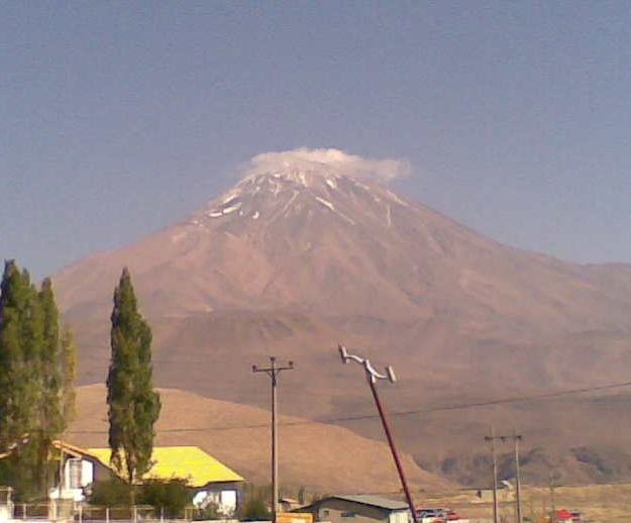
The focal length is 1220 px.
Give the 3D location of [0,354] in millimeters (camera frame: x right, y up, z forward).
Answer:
(-14706, -4360, 56812)

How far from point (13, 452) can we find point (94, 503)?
5.51 metres

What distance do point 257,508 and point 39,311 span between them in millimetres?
26618

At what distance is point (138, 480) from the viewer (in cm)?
6078

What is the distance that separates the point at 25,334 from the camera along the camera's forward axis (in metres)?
57.9

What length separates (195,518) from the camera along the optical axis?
225 feet

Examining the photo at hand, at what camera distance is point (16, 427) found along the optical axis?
56.1 metres

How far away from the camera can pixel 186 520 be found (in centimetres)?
6028

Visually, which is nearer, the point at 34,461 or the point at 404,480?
the point at 404,480

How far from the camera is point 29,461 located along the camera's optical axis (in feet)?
181

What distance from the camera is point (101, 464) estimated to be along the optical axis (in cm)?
7044

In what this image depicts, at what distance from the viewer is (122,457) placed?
61.7 m

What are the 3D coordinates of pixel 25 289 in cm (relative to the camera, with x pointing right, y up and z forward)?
(-1382, -132, 5806)

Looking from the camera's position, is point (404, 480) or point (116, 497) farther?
point (116, 497)

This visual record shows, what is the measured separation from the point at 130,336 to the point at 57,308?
5.32 meters

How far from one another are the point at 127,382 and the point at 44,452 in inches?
270

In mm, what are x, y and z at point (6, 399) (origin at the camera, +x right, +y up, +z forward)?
(-14264, -6363, 56188)

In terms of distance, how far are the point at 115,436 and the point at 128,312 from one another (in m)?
6.55

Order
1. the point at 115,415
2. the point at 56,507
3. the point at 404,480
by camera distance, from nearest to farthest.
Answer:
the point at 404,480 → the point at 56,507 → the point at 115,415

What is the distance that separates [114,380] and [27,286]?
7098 millimetres

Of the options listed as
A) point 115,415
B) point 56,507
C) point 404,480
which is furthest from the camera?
point 115,415

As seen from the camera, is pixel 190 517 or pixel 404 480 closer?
pixel 404 480

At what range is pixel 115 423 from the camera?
61031mm
